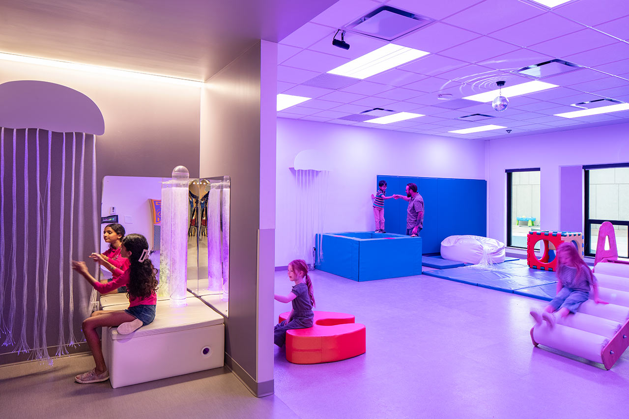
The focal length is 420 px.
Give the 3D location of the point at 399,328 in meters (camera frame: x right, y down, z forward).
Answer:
(1.00, 1.40, 4.93)

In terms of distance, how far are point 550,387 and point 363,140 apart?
700 cm

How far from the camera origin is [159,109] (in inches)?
169

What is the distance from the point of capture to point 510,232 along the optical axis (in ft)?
38.3

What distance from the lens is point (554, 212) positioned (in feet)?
33.4

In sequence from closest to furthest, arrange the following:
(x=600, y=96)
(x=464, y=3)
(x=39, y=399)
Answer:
(x=39, y=399), (x=464, y=3), (x=600, y=96)

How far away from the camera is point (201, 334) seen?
361cm

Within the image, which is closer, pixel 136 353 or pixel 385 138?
pixel 136 353

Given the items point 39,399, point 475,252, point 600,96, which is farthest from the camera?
point 475,252

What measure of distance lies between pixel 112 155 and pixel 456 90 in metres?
4.99

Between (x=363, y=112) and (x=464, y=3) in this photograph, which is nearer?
(x=464, y=3)

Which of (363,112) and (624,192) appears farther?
(624,192)

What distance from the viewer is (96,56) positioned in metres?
3.70

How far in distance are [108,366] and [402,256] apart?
19.3 ft

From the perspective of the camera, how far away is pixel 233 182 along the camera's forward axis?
3.68m

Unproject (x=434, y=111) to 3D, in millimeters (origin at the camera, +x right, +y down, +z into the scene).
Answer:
(2279, -1862, 8016)

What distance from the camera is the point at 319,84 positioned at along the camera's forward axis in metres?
6.18

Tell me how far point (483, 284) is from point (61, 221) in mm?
6359

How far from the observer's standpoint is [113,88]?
411 centimetres

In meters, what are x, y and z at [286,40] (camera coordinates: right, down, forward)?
(-0.30, -1.79, 4.45)

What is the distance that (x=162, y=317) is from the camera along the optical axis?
3.65 metres

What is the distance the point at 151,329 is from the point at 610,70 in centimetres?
622

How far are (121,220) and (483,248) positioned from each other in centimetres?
770
